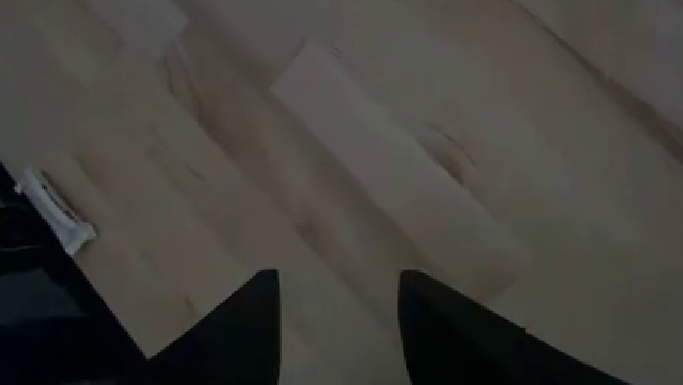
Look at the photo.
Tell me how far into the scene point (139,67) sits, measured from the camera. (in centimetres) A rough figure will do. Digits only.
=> 35
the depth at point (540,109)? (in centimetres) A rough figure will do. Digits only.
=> 28
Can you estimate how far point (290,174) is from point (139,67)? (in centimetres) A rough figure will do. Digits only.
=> 14
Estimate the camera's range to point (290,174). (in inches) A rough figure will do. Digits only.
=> 12
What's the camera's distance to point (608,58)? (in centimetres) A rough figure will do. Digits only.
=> 27
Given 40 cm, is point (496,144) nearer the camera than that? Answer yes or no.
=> yes
